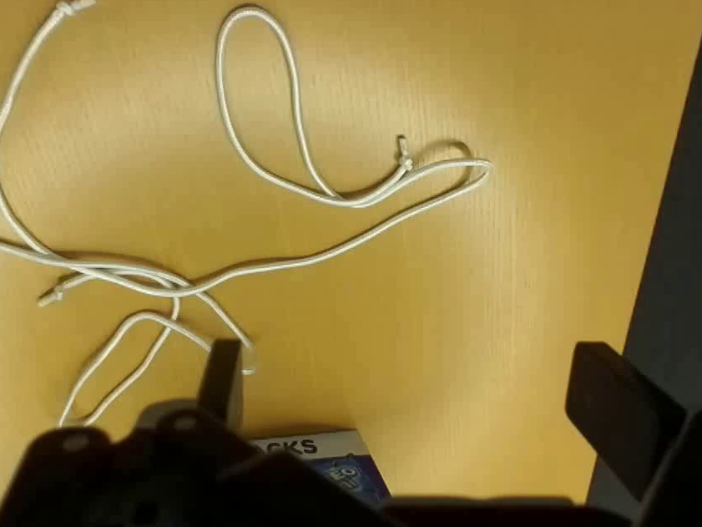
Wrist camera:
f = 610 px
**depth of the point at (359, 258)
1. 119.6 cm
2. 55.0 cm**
2

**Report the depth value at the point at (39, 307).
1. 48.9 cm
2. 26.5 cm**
1

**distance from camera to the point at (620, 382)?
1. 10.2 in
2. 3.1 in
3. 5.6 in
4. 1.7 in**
3

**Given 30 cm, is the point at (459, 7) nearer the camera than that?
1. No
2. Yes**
1

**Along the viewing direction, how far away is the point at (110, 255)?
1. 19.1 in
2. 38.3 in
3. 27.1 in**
1

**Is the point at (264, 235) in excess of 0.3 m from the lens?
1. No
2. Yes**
2

